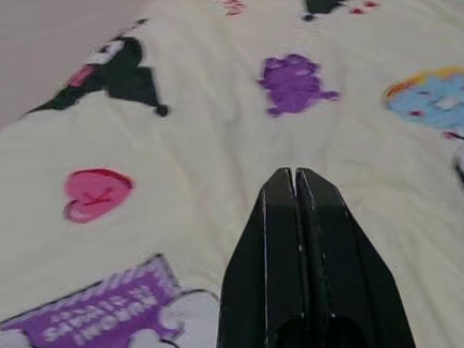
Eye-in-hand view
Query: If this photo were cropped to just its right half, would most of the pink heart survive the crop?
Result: no
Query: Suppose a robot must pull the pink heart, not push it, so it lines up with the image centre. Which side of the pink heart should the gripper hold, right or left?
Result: right
